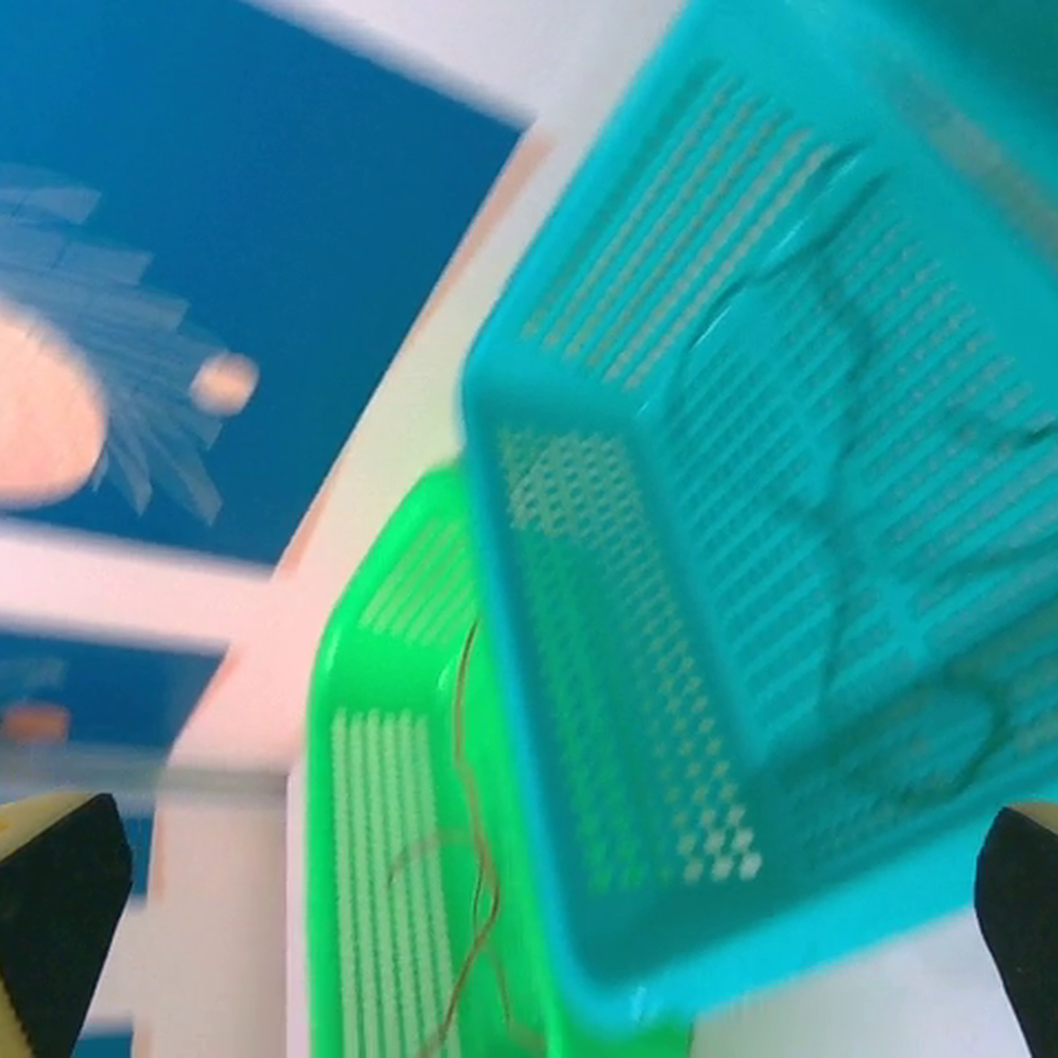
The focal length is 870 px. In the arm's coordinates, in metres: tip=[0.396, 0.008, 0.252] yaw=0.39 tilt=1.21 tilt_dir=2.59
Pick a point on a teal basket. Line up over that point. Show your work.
Teal basket: at (865, 530)
Spot straight below the gripper: right of the picture
Offset right in the picture ≈ -0.125 m
Offset up in the picture ≈ 0.132 m
Picture right, in the arm's axes = (cos(yaw), sin(yaw)) = (cos(0.39), sin(0.39)) = (0.925, 0.380)
Picture up, in the arm's axes = (-sin(yaw), cos(yaw)) = (-0.380, 0.925)
Move = offset right × picture right + offset up × picture up = -0.125 × (0.925, 0.380) + 0.132 × (-0.380, 0.925) = (-0.166, 0.075) m
Goal = tip + move = (0.396, 0.008) + (-0.166, 0.075) = (0.230, 0.083) m
Length of the move = √((-0.166)² + 0.075²) = 0.182 m
Already lined up (within 0.02 m)? 0.182 ≥ 0.02, so no
